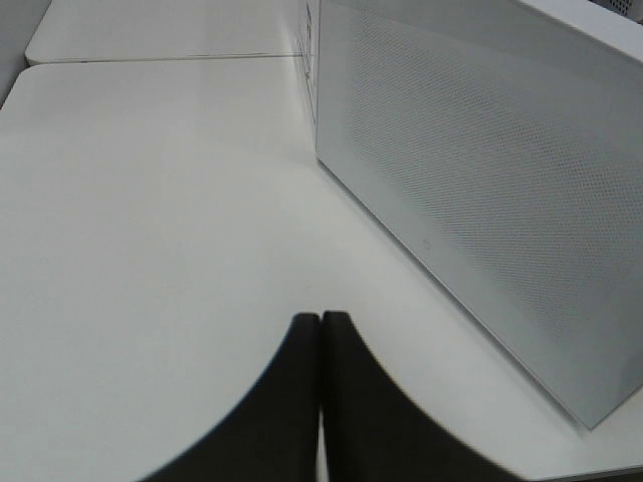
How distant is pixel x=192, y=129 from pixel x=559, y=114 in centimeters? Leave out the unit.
41.4

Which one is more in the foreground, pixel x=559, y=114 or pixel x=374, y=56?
pixel x=559, y=114

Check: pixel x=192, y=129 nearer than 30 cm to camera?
no

